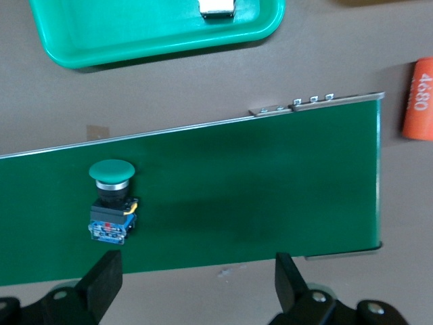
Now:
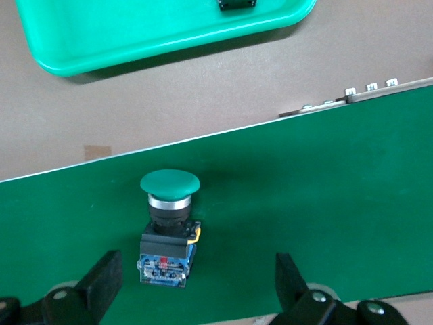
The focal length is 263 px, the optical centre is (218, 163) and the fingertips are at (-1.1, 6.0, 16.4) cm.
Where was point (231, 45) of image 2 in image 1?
[212, 50]
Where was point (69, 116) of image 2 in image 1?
[74, 100]
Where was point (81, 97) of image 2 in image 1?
[85, 84]
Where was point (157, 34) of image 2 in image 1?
[150, 35]
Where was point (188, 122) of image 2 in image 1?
[173, 112]
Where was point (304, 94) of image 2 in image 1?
[270, 94]
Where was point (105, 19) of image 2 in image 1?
[105, 18]
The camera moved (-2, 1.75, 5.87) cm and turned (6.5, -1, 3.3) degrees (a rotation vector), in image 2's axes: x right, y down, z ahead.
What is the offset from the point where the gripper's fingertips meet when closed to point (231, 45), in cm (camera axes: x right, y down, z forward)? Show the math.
Same point in image 1: (212, 50)
Lens distortion: small
Without the rotation = (212, 50) rotated by (-6.5, 1, -3.3) degrees = (211, 84)
Disparity in y = 84 - 45 = 39 px
Pixels from centre = 84 - 163 = -79 px
Depth = (focal length * move down - pixels from centre * move ahead) / disparity = (263 * 1.75 - (-79) * 5.87) / 39 = (460.25 - (-463.73)) / 39 = 923.98 / 39 = 23.7 cm
Right of the camera ≈ 1.2 cm
Down from the camera ≈ -10.8 cm
From the fingertips = (right, down, depth) - fingertips = (1.2, -10.8, 23.7) - (-1.1, 6.0, 16.4) = (2.3, -16.8, 7.3) cm
Between the fingers? no
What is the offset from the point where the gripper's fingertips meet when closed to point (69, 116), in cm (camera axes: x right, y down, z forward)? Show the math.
Same point in image 1: (74, 100)
Lens distortion: small
Without the rotation = (74, 100) rotated by (-6.5, 1, -3.3) degrees = (80, 139)
Disparity in y = 139 - 116 = 23 px
Pixels from centre = 139 - 163 = -24 px
Depth = (focal length * move down - pixels from centre * move ahead) / disparity = (263 * 1.75 - (-24) * 5.87) / 23 = (460.25 - (-140.88)) / 23 = 601.13 / 23 = 26.1 cm
Right of the camera ≈ -15.0 cm
Down from the camera ≈ -4.7 cm
From the fingertips = (right, down, depth) - fingertips = (-15.0, -4.7, 26.1) - (-1.1, 6.0, 16.4) = (-13.9, -10.7, 9.7) cm
Between the fingers? no
